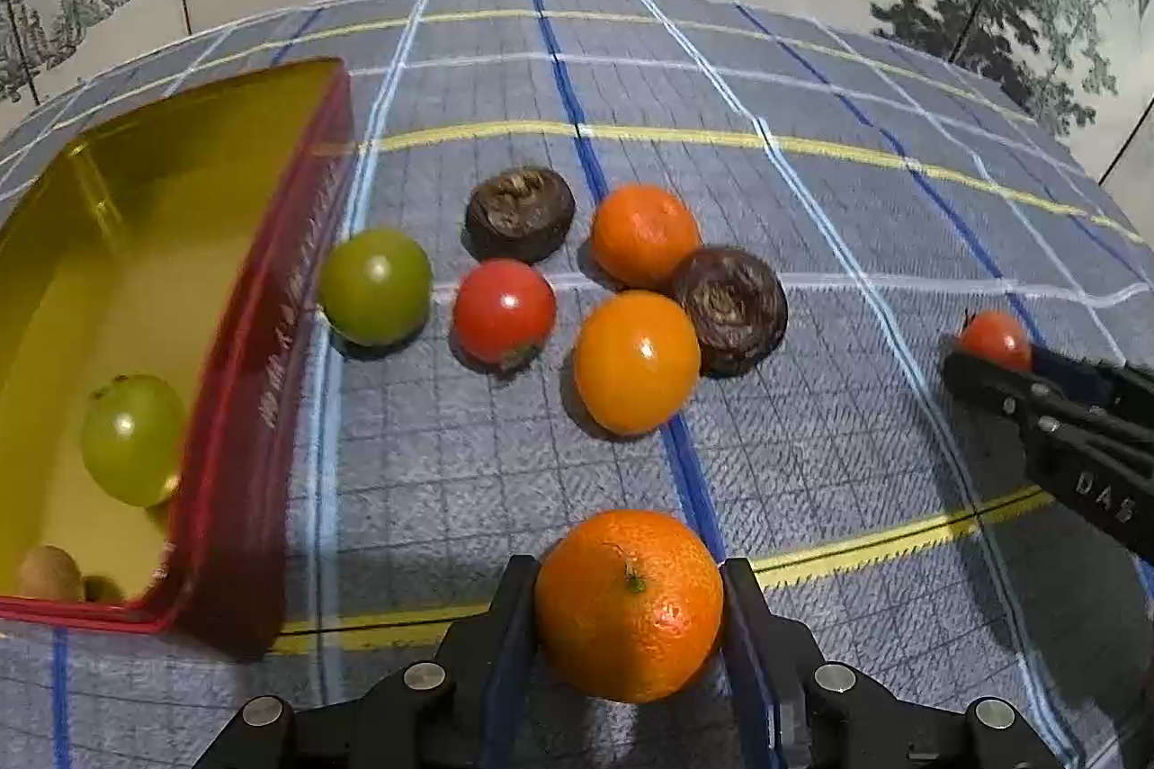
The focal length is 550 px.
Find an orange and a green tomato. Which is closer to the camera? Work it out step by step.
Orange: pixel (631, 591), depth ≈ 9.6 cm
Green tomato: pixel (377, 279), depth ≈ 14.0 cm
Compare the depths: 9.6 < 14.0
Closer to the camera: orange
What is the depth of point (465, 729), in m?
0.067
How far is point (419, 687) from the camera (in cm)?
7.2
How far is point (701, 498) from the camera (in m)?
0.151
